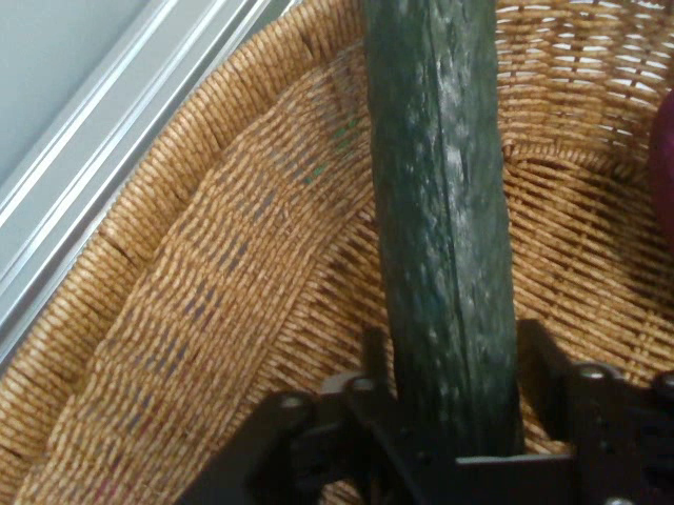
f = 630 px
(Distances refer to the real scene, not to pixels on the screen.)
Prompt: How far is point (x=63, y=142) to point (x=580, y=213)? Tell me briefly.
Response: That's roughly 11.5 inches.

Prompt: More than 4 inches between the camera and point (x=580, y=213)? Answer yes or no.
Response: Yes.

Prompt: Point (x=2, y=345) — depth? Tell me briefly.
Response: The depth is 13.2 inches.

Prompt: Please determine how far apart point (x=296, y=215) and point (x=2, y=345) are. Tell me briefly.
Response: Just about 7.6 inches.

